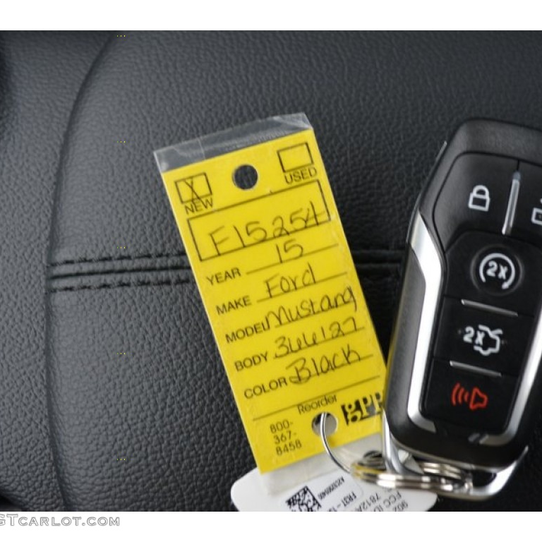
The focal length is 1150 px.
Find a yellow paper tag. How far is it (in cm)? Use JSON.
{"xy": [281, 296], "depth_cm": 25.6}
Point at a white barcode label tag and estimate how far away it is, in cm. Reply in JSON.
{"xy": [327, 495], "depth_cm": 26.0}
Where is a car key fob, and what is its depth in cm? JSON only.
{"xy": [485, 299], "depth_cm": 23.7}
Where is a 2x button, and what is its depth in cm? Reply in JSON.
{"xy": [496, 272], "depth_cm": 23.7}
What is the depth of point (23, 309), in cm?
28.1
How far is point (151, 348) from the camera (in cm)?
26.8
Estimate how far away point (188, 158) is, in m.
0.257
